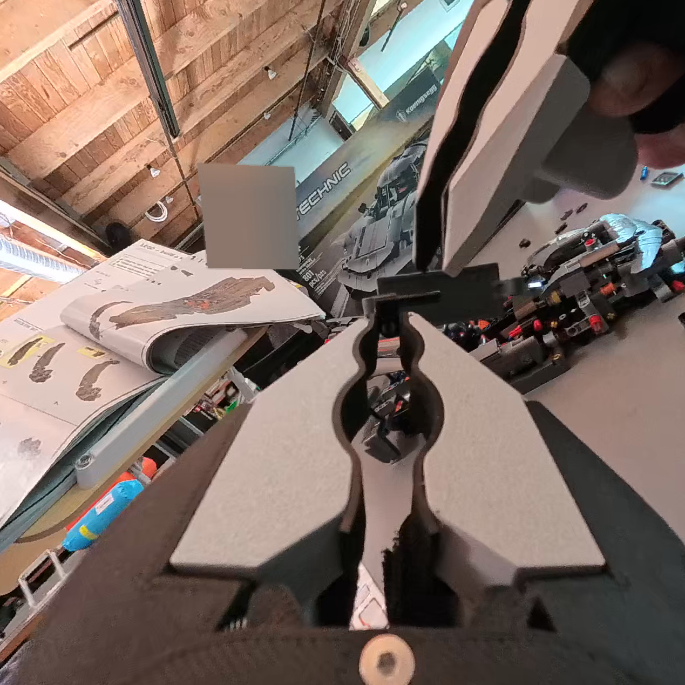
Input: For this image, is the camera closer to the point at (632, 408) or not, when compared with the point at (645, 546)? (yes/no)
Output: no
Input: Which has the larger depth value, the point at (75, 456) or the point at (623, 9)? Tell me briefly.
Output: The point at (75, 456), by depth.
Input: In this picture, how far from the camera is the point at (56, 279)? Give it in mm. Answer in a sentence.
Output: It's roughly 4824 mm from the lens.
Input: Give the 3D distance separating the point at (645, 546) and the point at (27, 122). Give it in mm. Tell me briefly.
Output: Just about 5223 mm.
